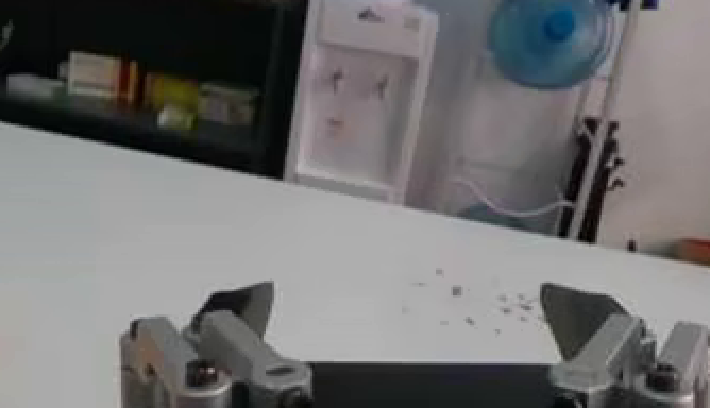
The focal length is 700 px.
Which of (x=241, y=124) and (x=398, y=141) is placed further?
(x=241, y=124)

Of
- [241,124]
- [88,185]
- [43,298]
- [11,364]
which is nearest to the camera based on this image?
[11,364]

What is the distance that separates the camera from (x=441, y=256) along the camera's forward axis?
618 mm

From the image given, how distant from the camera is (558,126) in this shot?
195.1 cm

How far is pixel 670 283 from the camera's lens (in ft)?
2.101

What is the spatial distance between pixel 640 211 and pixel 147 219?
176.9cm

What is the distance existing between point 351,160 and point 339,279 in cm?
116.5

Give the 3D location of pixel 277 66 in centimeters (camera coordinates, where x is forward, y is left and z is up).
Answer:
(179.4, 20.1, 35.8)

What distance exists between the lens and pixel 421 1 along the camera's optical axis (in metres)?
1.719

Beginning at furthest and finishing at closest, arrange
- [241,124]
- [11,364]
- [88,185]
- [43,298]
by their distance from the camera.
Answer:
[241,124]
[88,185]
[43,298]
[11,364]

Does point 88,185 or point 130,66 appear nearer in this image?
point 88,185

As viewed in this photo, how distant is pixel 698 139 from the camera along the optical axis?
6.351 ft

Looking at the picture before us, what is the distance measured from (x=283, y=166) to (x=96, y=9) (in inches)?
28.09

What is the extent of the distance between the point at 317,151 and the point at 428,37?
38.9 cm

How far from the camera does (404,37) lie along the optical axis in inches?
60.41

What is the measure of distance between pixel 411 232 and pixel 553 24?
0.926 metres

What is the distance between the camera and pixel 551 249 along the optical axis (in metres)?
0.667

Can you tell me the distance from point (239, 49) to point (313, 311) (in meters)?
1.545

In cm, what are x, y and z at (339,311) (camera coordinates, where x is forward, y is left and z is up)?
(50.8, 1.1, -7.5)

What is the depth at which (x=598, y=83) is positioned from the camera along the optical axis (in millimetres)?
1879

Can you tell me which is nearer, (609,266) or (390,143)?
(609,266)

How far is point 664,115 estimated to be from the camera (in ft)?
6.304

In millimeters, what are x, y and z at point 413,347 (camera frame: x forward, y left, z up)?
(484, -40, -96)
